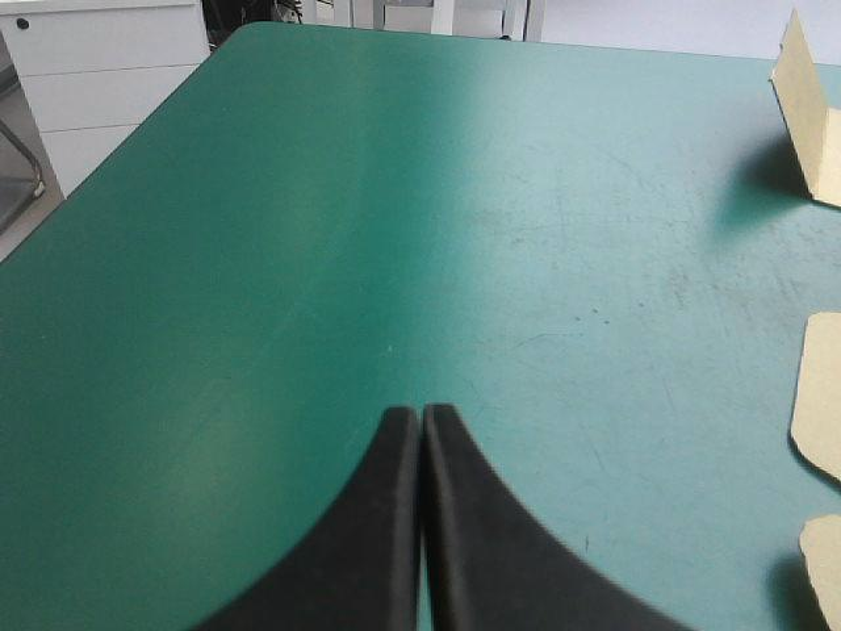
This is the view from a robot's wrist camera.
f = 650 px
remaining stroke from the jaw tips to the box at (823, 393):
187 millimeters
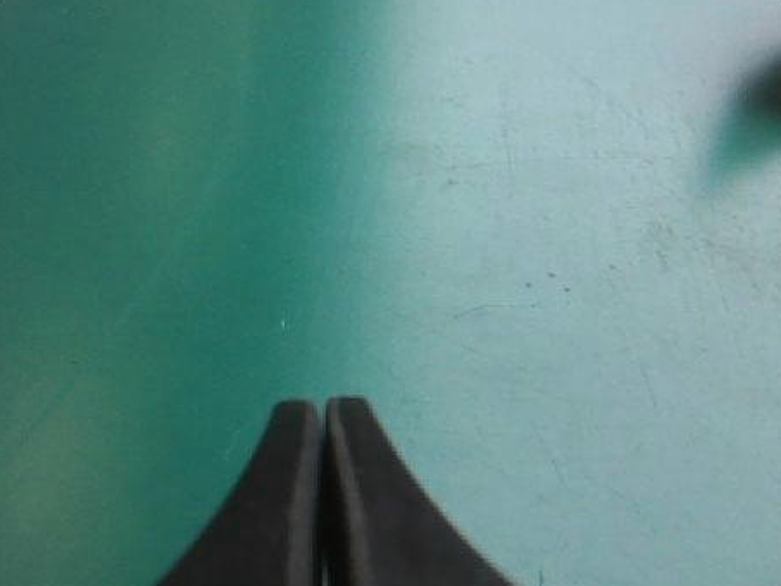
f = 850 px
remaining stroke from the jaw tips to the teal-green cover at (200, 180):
300 millimeters
